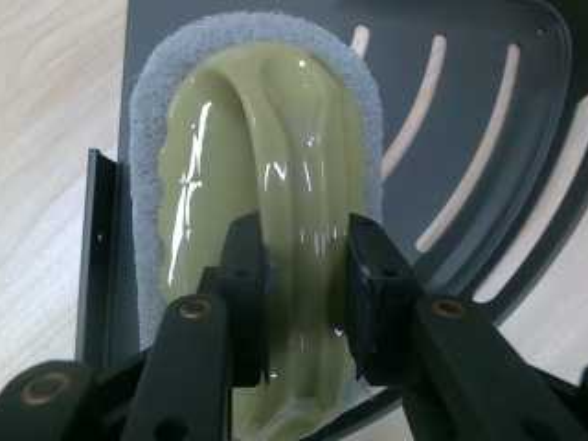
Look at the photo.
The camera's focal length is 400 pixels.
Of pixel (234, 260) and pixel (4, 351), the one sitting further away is pixel (4, 351).
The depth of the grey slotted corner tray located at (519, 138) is 21.3 cm.
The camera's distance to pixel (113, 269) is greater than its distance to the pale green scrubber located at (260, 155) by 8.6 cm.
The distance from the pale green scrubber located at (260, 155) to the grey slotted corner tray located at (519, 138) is 17.8 cm.
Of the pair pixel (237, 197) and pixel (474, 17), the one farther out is pixel (474, 17).
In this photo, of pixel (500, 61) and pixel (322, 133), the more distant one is pixel (500, 61).
